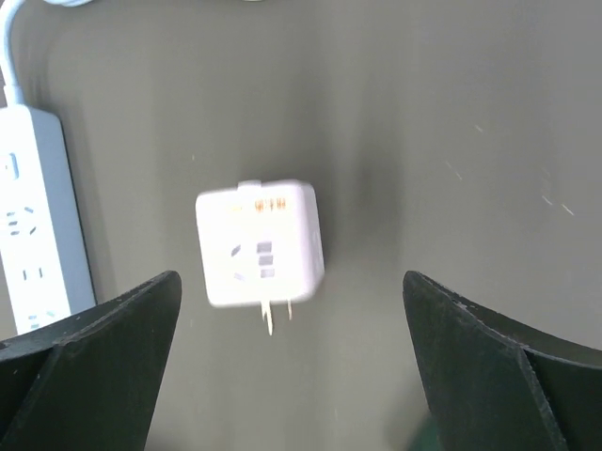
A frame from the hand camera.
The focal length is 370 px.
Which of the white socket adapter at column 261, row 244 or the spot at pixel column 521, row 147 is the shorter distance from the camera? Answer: Pretty sure it's the white socket adapter at column 261, row 244.
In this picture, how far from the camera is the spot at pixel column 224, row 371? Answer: 0.252 m from the camera.
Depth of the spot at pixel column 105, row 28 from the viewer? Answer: It's 0.245 m away.
